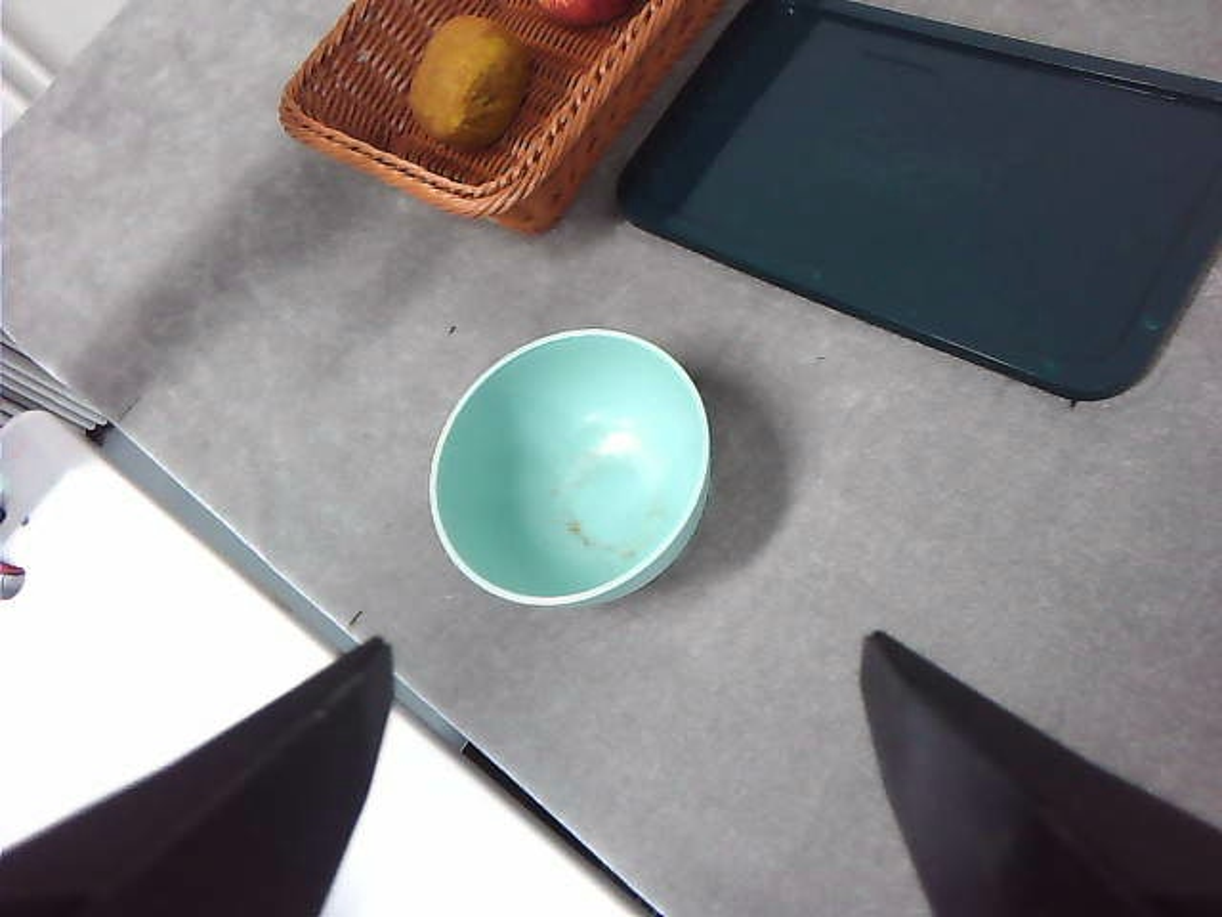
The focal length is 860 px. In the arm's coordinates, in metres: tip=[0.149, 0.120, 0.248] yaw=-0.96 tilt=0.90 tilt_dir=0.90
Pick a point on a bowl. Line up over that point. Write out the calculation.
Bowl: at (569, 459)
Going straight down, the gripper lands at: (836, 814)
Error right in the picture ≈ -0.107 m
Error up in the picture ≈ 0.158 m
Picture right, in the arm's axes = (cos(yaw), sin(yaw)) = (cos(-0.96), sin(-0.96)) = (0.574, -0.819)
Picture up, in the arm's axes = (-sin(yaw), cos(yaw)) = (0.819, 0.574)
Move = error right × picture right + error up × picture up = -0.107 × (0.574, -0.819) + 0.158 × (0.819, 0.574) = (0.068, 0.178) m
Goal = tip + move = (0.149, 0.120) + (0.068, 0.178) = (0.217, 0.298) m
Length of the move = √(0.068² + 0.178²) = 0.191 m
Lined up to begin with (within 0.02 m)? 0.191 ≥ 0.02, so no
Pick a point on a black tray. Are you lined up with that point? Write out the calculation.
Black tray: at (999, 199)
Going straight down, the gripper lands at: (836, 814)
Error right in the picture ≈ 0.100 m
Error up in the picture ≈ 0.254 m
Picture right, in the arm's axes = (cos(yaw), sin(yaw)) = (cos(-0.96), sin(-0.96)) = (0.574, -0.819)
Picture up, in the arm's axes = (-sin(yaw), cos(yaw)) = (0.819, 0.574)
Move = error right × picture right + error up × picture up = 0.100 × (0.574, -0.819) + 0.254 × (0.819, 0.574) = (0.265, 0.064) m
Goal = tip + move = (0.149, 0.120) + (0.265, 0.064) = (0.414, 0.184) m
Length of the move = √(0.265² + 0.064²) = 0.273 m
Lined up (within 0.02 m)? 0.273 ≥ 0.02, so no
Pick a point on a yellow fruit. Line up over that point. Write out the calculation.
Yellow fruit: at (472, 75)
Going straight down, the gripper lands at: (836, 814)
Error right in the picture ≈ -0.143 m
Error up in the picture ≈ 0.356 m
Picture right, in the arm's axes = (cos(yaw), sin(yaw)) = (cos(-0.96), sin(-0.96)) = (0.574, -0.819)
Picture up, in the arm's axes = (-sin(yaw), cos(yaw)) = (0.819, 0.574)
Move = error right × picture right + error up × picture up = -0.143 × (0.574, -0.819) + 0.356 × (0.819, 0.574) = (0.209, 0.321) m
Goal = tip + move = (0.149, 0.120) + (0.209, 0.321) = (0.358, 0.441) m
Length of the move = √(0.209² + 0.321²) = 0.383 m
Lined up to begin with (within 0.02 m)? 0.383 ≥ 0.02, so no
